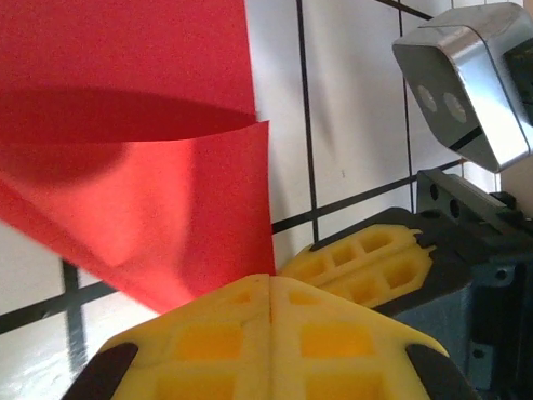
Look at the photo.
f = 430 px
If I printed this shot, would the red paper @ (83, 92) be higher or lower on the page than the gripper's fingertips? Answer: Higher.
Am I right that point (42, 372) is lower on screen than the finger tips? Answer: Yes.
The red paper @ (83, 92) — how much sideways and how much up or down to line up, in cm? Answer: Left 4.4 centimetres; up 3.8 centimetres.
